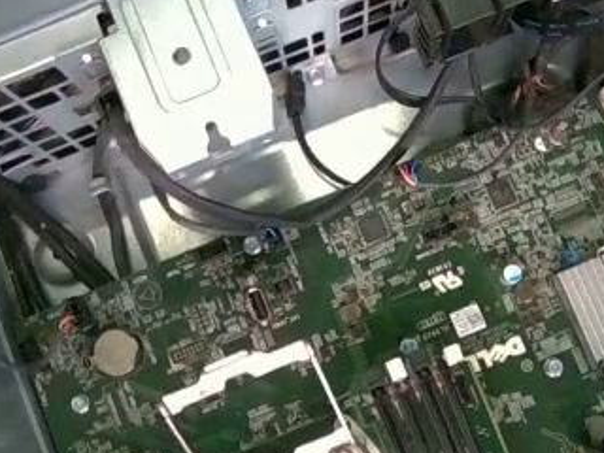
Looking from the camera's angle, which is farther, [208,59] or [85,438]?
[85,438]

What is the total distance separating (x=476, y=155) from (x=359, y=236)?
63 millimetres

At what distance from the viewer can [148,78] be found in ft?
0.853

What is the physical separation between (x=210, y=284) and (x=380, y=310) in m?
0.075

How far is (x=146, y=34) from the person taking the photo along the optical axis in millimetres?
263

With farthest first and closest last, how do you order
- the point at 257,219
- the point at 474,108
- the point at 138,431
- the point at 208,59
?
the point at 474,108
the point at 138,431
the point at 257,219
the point at 208,59

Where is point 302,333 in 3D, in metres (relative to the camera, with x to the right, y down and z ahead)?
(0.001, 0.046, 0.322)

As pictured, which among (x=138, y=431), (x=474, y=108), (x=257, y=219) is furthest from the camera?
(x=474, y=108)

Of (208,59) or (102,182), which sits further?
(102,182)

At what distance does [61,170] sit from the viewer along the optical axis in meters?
0.358

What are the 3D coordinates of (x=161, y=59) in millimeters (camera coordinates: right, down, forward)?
(-47, -56, 261)

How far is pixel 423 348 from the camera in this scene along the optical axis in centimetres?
31.5

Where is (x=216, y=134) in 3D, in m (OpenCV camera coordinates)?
(-0.028, -0.030, 0.256)

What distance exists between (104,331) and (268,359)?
7.2 cm

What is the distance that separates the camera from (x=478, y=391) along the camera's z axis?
0.287m

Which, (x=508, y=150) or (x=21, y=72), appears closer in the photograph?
(x=21, y=72)

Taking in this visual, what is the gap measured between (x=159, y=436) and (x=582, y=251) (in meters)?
0.199

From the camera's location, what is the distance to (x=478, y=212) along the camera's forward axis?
326 millimetres

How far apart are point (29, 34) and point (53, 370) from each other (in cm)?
14.2

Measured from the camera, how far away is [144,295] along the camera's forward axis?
330 mm

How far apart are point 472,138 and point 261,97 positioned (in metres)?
0.117

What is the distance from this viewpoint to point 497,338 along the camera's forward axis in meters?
0.316

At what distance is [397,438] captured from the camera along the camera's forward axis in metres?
0.307
